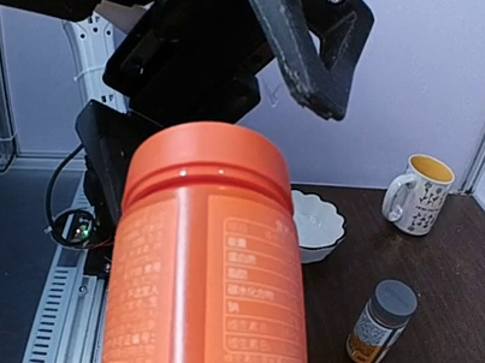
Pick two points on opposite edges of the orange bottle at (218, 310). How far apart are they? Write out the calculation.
True size: about 4.5 cm
Endpoints: (108, 310), (303, 310)
Size in pixels = 303 - 108 = 195 px
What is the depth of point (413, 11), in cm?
60.0
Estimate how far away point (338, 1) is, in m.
0.134
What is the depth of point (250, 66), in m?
0.186
